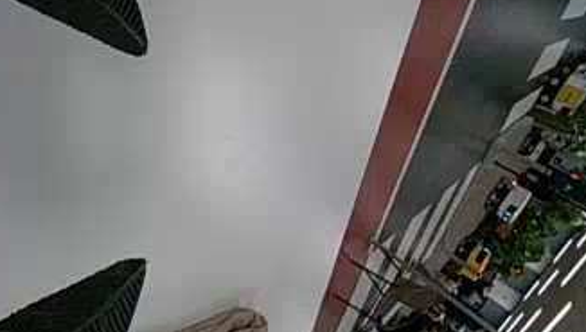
Input: What distance is the surface at 306,219 from the camera at? Tell me briefly.
Output: The estimated depth of the surface at 306,219 from the camera is 54.0 centimeters.
Input: camera distance: the surface at 581,201 less than the surface at 437,252? Answer yes or no.
Output: yes
Input: I'd like the distance from the camera to the surface at 234,173. Tell me briefly.
Output: The distance from the camera to the surface at 234,173 is 37.0 centimeters.
